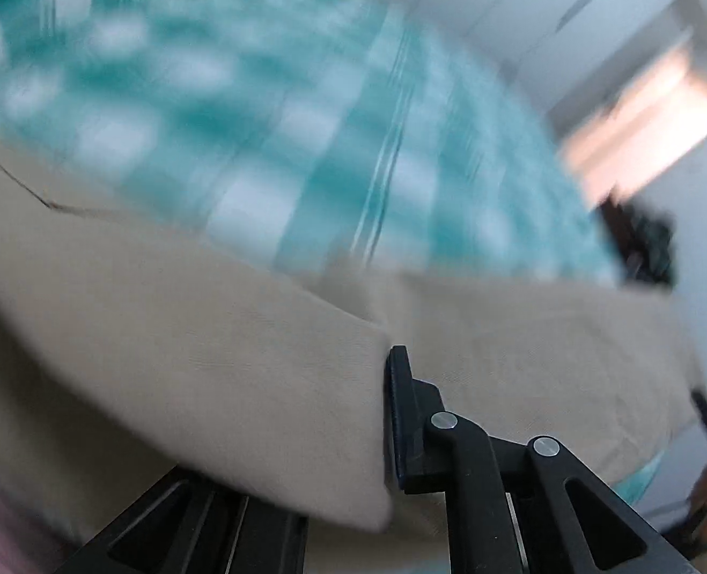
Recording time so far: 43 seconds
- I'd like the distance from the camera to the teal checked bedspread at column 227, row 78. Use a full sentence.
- Judging by eye, the teal checked bedspread at column 227, row 78 is 37.0 centimetres from the camera.
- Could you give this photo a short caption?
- A robot gripper handling fabric
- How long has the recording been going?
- The recording has been going for 43 seconds.
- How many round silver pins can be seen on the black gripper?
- Two
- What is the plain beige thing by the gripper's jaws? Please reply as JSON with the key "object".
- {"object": "cloth"}
